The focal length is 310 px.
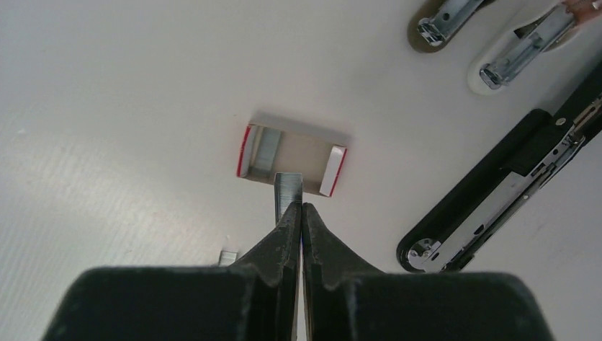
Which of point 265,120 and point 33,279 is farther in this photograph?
point 33,279

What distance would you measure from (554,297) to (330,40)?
11.93 inches

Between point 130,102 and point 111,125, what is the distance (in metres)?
0.020

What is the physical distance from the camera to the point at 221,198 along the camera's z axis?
0.223m

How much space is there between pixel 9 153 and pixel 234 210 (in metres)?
0.149

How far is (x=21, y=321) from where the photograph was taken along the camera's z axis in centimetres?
24.5

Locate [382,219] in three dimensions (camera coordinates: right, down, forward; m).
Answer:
(0.063, 0.038, 0.238)

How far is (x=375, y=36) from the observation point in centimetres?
19.6

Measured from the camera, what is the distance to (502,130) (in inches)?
8.78

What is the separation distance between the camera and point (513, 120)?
22.1 cm

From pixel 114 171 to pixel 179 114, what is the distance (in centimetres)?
6.2

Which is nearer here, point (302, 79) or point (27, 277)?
point (302, 79)

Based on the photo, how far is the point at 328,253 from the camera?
85 millimetres

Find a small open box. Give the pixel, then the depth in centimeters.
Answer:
(307,151), 21.6 centimeters

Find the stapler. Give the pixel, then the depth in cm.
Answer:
(494,194), 21.6 cm

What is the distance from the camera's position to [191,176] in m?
0.216

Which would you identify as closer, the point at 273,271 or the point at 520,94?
the point at 273,271

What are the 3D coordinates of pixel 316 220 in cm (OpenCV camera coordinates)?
(0.6, 1.8, 11.3)

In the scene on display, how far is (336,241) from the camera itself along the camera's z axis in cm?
9.5
